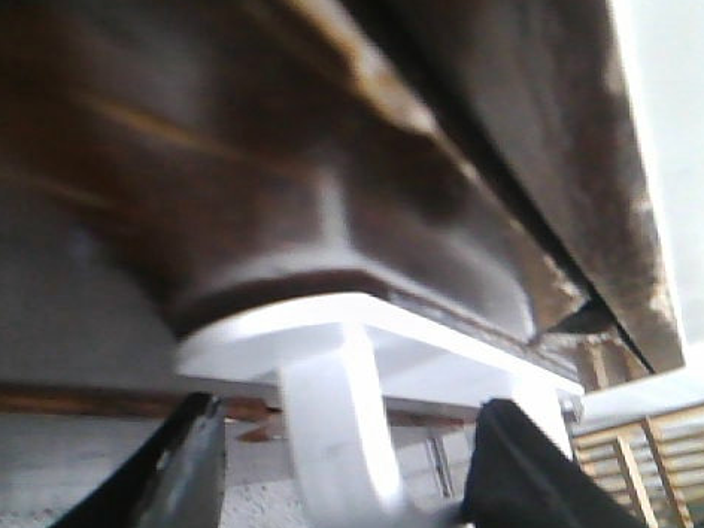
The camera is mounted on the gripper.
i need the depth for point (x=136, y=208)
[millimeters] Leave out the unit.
62
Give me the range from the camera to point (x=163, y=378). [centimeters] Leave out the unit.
11.7
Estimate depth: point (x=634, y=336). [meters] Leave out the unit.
0.193
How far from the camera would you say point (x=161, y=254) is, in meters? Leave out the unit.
0.071
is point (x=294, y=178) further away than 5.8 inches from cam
No
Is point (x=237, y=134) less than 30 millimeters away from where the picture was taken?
No
